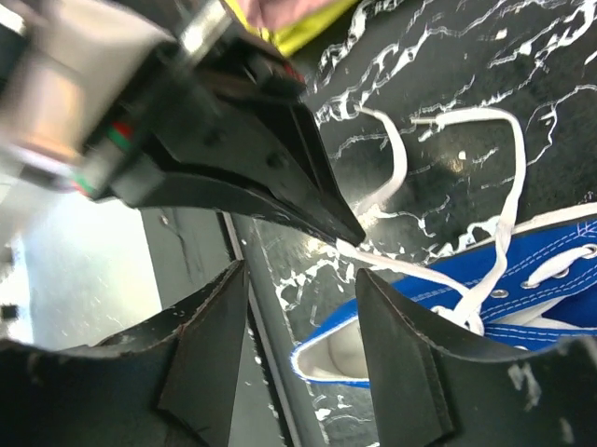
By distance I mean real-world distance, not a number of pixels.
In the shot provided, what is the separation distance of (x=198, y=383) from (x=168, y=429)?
1.4 centimetres

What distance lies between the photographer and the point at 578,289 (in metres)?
0.19

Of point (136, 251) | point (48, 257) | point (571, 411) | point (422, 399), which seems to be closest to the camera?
point (571, 411)

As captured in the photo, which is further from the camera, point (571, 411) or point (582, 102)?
point (582, 102)

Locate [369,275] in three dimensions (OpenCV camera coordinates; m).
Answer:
(0.024, 0.017, 0.129)

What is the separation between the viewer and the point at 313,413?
31.7 centimetres

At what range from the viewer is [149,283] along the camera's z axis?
1.464 ft

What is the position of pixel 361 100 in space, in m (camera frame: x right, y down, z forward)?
(0.052, -0.111, 0.318)

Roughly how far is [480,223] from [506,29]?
0.14 m

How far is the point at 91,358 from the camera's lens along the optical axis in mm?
43

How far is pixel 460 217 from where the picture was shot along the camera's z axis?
0.870ft

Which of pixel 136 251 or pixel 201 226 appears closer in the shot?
pixel 201 226

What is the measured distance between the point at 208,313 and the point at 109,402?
0.136ft

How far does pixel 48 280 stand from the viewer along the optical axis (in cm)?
59.1

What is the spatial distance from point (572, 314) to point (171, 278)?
37.7 cm

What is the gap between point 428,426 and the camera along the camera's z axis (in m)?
0.07

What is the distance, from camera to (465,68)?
0.27 meters
